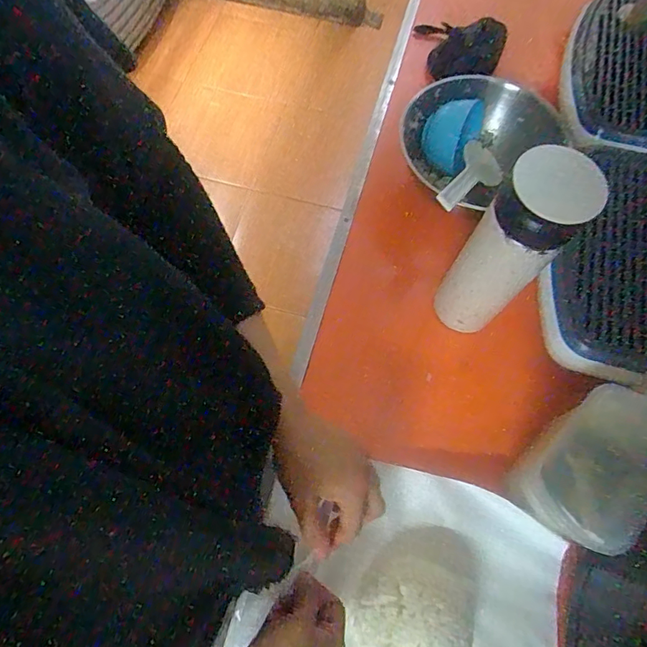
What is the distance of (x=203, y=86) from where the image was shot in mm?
1808

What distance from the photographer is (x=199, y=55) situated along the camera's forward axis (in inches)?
71.15

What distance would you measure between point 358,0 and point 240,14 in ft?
1.496

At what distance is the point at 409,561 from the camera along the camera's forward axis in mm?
432

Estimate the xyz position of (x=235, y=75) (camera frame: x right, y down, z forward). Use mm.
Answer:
(-332, -931, 1808)

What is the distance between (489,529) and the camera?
0.434 metres

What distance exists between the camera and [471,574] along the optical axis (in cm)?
42.9

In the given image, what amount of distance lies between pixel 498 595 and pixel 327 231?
122.7cm

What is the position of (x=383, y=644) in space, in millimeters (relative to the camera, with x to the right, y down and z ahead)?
(47, 254, 380)

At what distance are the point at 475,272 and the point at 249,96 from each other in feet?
5.309

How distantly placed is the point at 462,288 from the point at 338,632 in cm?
31.2

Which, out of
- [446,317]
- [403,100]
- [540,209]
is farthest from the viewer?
[403,100]

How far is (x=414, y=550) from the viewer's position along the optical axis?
0.435 m

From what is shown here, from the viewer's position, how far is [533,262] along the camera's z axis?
389mm

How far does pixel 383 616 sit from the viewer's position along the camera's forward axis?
1.270 feet

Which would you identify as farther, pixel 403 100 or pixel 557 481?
pixel 403 100

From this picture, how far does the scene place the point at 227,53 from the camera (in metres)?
1.821

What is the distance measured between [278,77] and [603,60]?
1432 mm

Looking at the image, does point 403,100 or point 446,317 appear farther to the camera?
point 403,100

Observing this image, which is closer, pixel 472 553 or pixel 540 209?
pixel 540 209

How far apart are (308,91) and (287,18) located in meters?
0.318

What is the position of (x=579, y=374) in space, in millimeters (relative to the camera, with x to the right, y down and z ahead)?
(253, 51, 474)

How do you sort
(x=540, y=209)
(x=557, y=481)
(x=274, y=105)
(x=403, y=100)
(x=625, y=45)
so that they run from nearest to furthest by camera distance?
(x=540, y=209), (x=557, y=481), (x=625, y=45), (x=403, y=100), (x=274, y=105)
